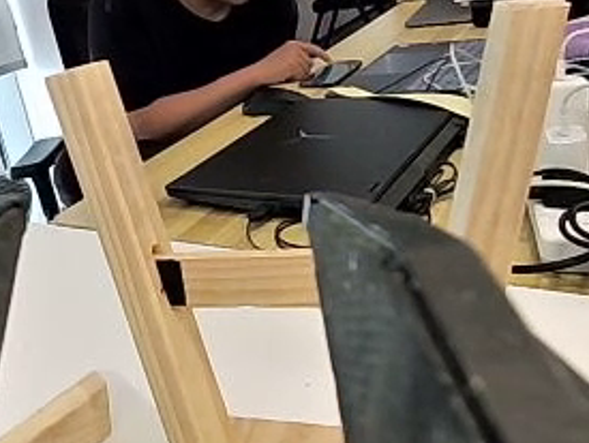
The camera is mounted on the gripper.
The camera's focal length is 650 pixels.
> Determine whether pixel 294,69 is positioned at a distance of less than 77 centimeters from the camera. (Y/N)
N
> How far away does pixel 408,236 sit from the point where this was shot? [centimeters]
Approximately 7.9 centimeters
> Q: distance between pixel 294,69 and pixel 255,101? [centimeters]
Approximately 14.8 centimeters
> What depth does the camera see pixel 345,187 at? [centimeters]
Approximately 66.4 centimeters
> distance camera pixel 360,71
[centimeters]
Approximately 115.5 centimeters
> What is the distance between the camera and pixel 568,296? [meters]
Approximately 0.492 meters
